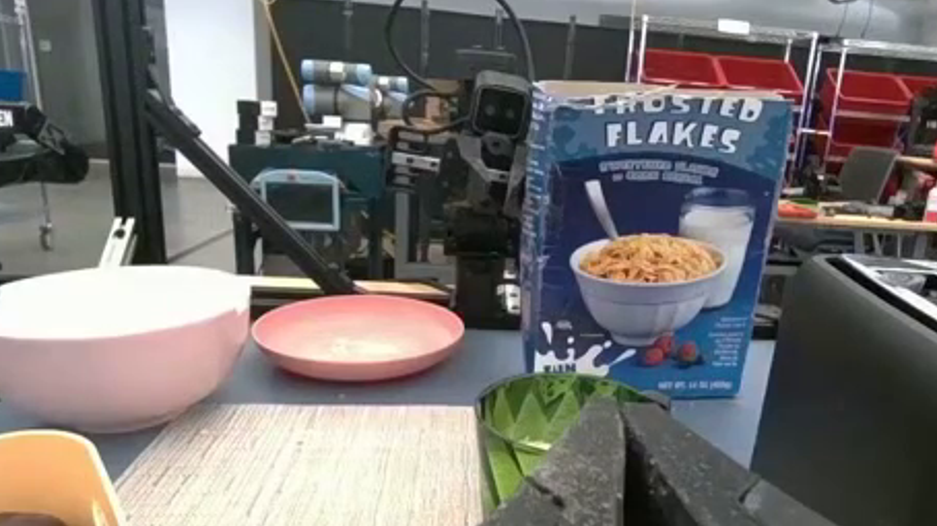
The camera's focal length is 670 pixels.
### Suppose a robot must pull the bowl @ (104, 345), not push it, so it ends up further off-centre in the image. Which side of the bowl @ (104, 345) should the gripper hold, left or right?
Left

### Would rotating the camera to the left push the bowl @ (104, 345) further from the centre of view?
No

